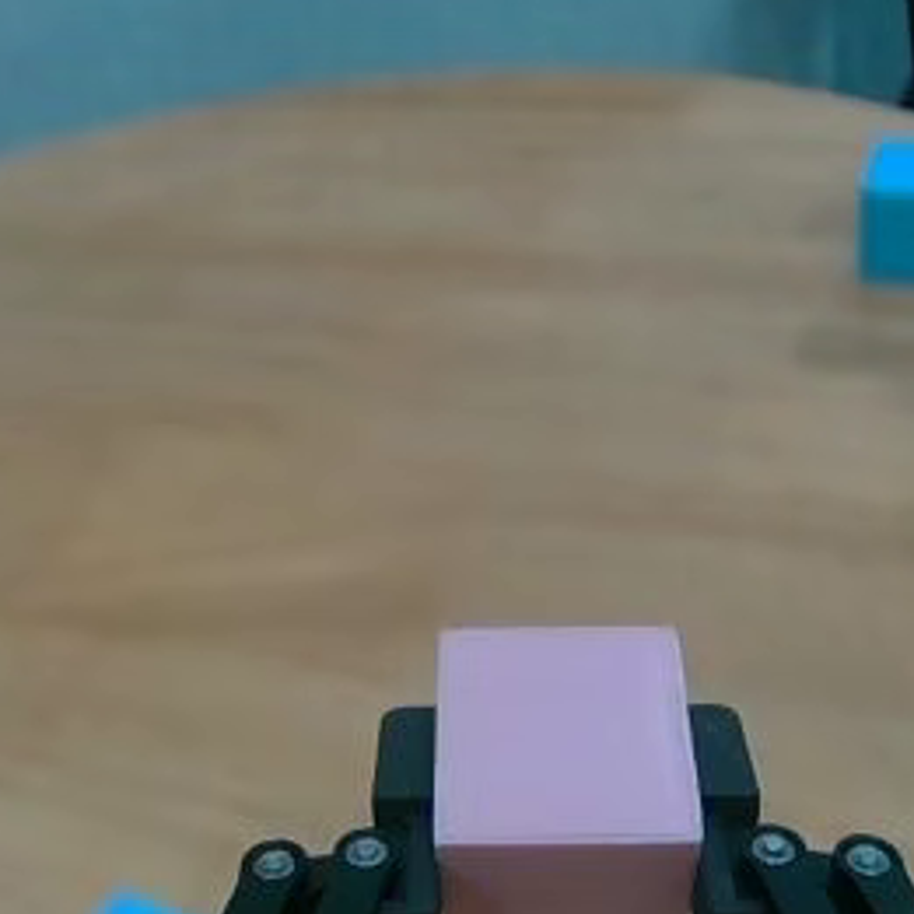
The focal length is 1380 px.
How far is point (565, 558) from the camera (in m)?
0.319
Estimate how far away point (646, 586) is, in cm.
30.9
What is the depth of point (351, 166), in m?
0.495
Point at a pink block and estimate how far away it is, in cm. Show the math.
Location: (565, 733)
Edges: (435, 794), (698, 794)
Size in the image = 698 - 435 = 263 px
True size ≈ 2.9 cm
Distance from the camera = focal length * true size / size in the image = 1380 * 2.9 / 263 = 15.2 cm
